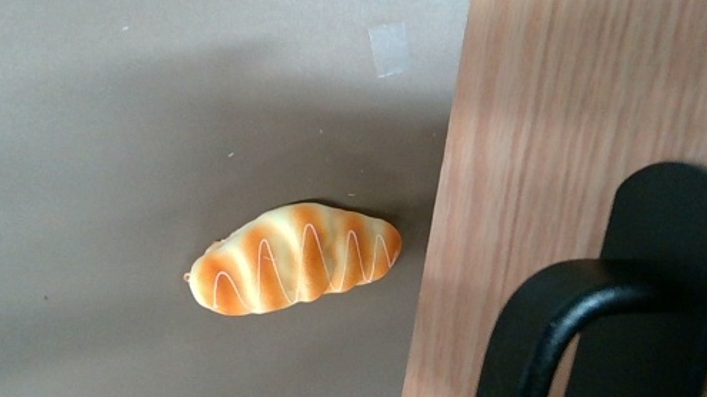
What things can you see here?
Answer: A toy bread roll, a wood-grain panel, a black handle and a scrap of tape
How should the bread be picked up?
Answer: Grip it gently across its narrow middle so it doesn't get squashed.
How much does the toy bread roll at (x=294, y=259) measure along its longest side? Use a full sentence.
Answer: The true length of the toy bread roll at (x=294, y=259), not its pixel size, is 133 millimetres.
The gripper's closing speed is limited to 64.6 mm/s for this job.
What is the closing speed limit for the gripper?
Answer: 64.6 mm/s
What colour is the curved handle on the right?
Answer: Black
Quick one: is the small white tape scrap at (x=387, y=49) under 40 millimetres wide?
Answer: yep
